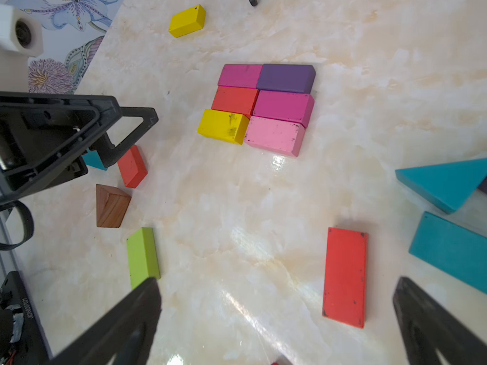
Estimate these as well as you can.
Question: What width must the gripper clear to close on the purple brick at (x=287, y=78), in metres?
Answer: 0.030 m

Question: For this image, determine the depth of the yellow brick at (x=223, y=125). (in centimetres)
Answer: 27.6 cm

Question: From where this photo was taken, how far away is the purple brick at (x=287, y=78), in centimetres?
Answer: 25.2 cm

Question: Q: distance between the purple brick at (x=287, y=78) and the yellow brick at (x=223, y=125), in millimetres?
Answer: 88 mm

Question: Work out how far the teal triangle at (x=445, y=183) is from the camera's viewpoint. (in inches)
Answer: 6.0 in

